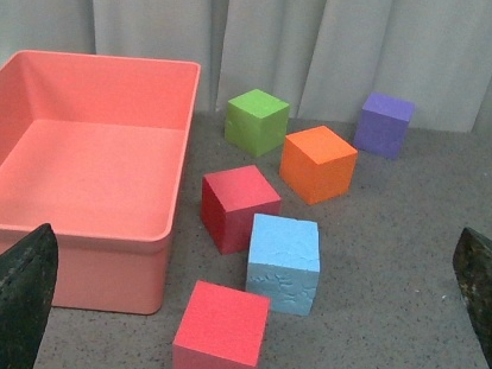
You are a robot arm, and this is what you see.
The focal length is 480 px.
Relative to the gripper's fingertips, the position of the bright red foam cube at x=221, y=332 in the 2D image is lower.
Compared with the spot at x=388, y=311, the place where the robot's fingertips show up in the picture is higher.
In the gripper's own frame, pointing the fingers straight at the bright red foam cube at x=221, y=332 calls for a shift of 1 mm left and 210 mm down.
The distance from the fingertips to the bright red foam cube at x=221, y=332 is 258 mm.
